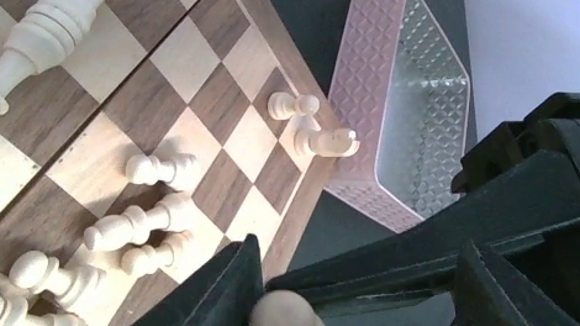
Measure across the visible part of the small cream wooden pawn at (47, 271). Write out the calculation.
True size ≈ 2.5 cm
Endpoints: (20, 258), (90, 293)
Apparent size = √((90 - 20)² + (293 - 258)²) = 78 px
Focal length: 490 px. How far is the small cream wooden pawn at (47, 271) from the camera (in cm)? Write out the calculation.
Depth = focal length · true size / apparent size = 490 · 2.5 / 78 = 15.7 cm
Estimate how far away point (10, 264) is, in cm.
15.5
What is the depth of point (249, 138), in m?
0.255
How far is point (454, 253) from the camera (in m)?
0.105
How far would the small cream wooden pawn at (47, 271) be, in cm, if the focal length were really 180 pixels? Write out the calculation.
Depth = focal length · true size / apparent size = 180 · 2.5 / 78 = 5.8 cm
